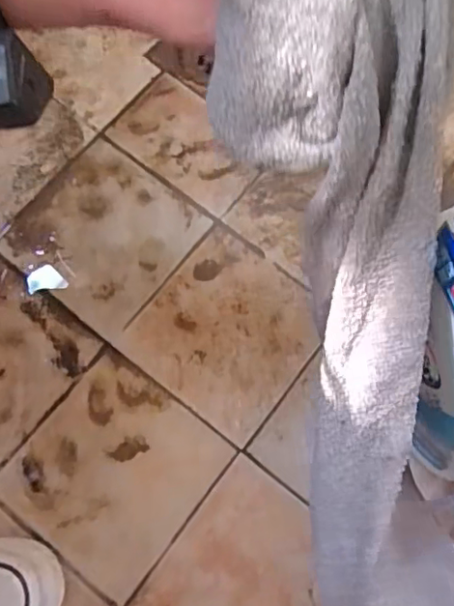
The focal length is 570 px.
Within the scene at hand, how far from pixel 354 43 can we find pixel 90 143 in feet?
1.401

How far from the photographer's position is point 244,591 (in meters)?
0.472

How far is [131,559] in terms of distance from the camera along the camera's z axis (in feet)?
1.585

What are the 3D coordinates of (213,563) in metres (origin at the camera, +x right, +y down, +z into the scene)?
(-0.007, 0.208, 0.479)

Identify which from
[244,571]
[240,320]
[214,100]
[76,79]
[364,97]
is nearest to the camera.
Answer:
[364,97]

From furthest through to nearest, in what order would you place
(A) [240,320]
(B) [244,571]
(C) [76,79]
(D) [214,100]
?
(C) [76,79]
(A) [240,320]
(B) [244,571]
(D) [214,100]

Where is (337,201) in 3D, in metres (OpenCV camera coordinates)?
(0.050, -0.045, 0.246)

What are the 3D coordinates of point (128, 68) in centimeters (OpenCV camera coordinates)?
(-9.8, -24.4, 59.1)

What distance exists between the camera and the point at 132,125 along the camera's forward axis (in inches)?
22.64

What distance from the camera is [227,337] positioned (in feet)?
1.717

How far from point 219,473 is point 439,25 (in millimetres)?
395

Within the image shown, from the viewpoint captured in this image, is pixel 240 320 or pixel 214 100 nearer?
pixel 214 100

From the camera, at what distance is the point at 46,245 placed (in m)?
0.548

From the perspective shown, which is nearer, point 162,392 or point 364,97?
point 364,97

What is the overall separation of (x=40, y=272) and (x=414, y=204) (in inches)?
15.55

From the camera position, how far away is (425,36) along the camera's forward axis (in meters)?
0.200

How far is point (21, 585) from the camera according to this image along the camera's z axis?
438 mm

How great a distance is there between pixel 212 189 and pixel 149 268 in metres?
0.099

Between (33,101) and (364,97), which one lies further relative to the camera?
(33,101)

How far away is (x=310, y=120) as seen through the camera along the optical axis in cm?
22.6

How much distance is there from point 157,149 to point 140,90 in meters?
0.071

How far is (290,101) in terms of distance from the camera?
0.219 metres

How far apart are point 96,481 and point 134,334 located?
0.125 metres
